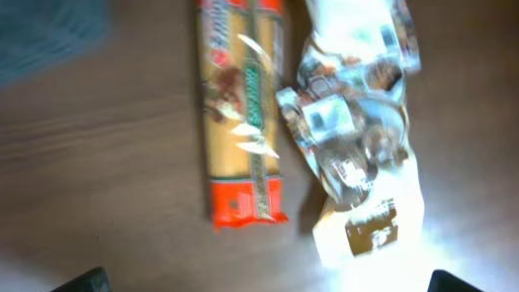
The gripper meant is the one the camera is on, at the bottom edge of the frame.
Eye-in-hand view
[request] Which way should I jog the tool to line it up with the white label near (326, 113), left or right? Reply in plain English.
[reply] From what I can see, right.
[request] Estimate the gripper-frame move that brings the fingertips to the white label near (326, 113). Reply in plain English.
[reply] It's 64 mm to the right, 26 mm down and 293 mm forward in the gripper's frame.
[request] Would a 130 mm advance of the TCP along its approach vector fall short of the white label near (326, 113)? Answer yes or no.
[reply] Yes.
